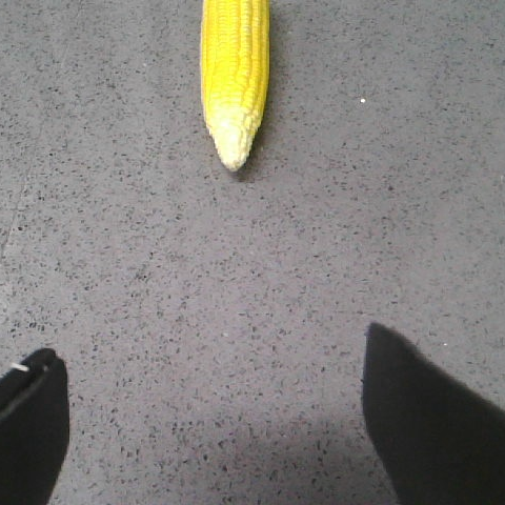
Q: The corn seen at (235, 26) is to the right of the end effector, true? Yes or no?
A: Yes
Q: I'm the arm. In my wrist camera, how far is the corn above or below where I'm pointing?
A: Roughly 82 mm up.
